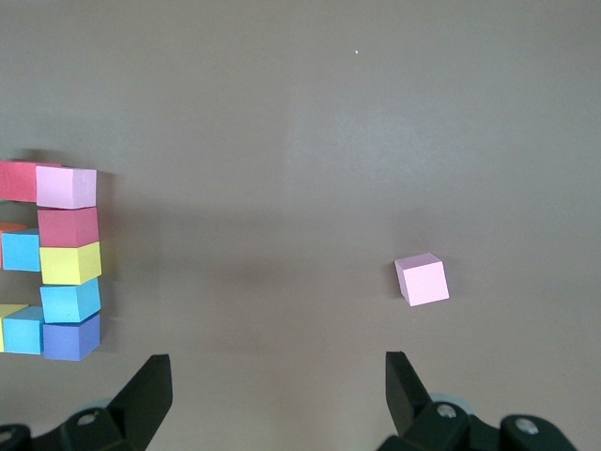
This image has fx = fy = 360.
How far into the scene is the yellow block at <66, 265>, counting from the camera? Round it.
57 centimeters

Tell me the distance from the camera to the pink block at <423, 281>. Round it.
55 centimeters

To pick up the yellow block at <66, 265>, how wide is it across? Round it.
6 centimeters

